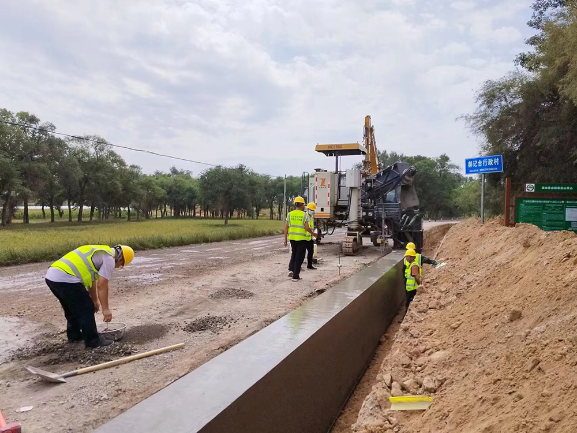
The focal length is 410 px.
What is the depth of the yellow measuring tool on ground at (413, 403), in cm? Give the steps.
Endpoints: (390, 402), (432, 401)
Real size ~ 37.3 cm
Size in pixels = sqrt((432 - 390)**2 + (402 - 401)**2) = 42 px
Distance from the camera = focal length * real size / size in pixels = 410 * 37.3 / 42 = 364.1 cm
